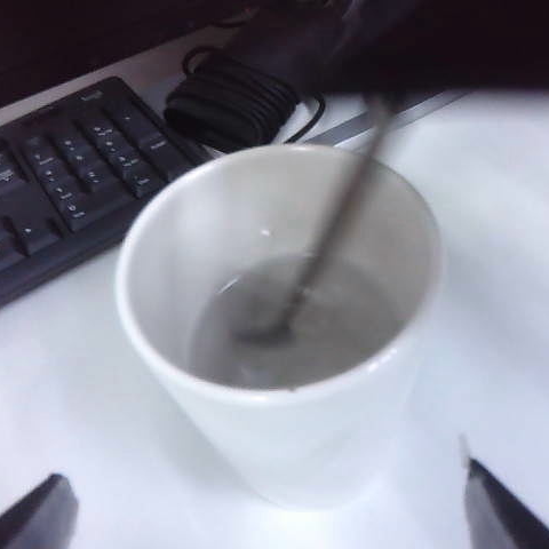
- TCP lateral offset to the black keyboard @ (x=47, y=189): left 14.6 cm
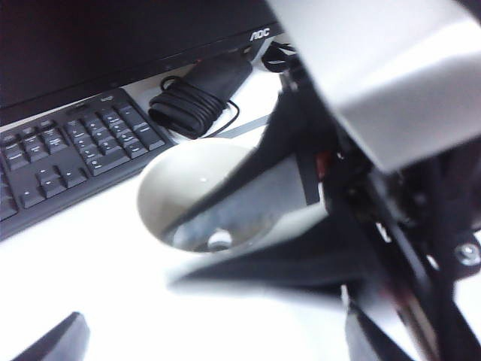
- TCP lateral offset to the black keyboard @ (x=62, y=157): left 17.7 cm
